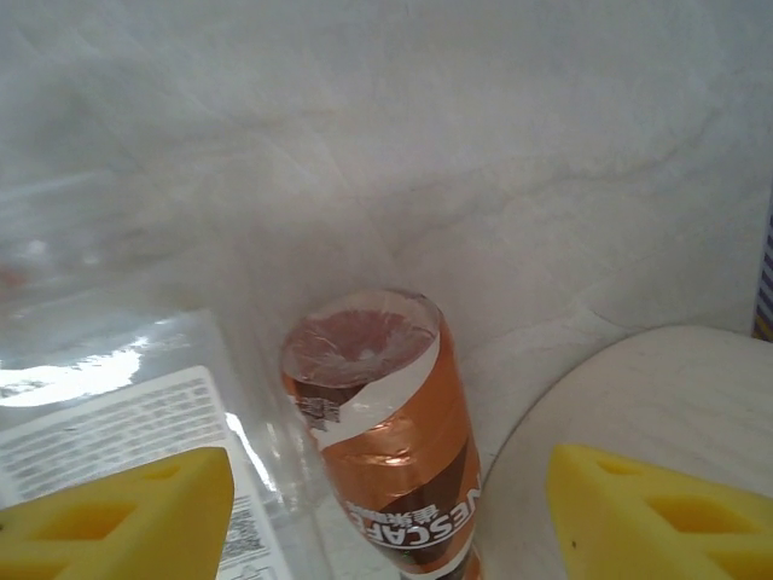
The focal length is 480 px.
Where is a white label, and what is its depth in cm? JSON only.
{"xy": [109, 423], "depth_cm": 12.6}
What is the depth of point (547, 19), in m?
0.190
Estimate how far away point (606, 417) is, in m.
0.198
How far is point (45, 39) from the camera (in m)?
0.145
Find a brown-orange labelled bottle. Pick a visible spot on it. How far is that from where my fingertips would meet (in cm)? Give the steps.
Where the fingertips would meet: at (388, 470), depth ≈ 9.3 cm
Brown-orange labelled bottle: at (393, 446), depth ≈ 14.0 cm
Ahead = object depth - fingertip depth = 14.0 - 9.3 = 4.7 cm
Right of the fingertips ≈ 0.2 cm
Down from the fingertips ≈ 1.1 cm
Straight-line distance = √(ahead² + right² + down²) = √(4.7² + 0.2² + 1.1²) = 4.8 cm
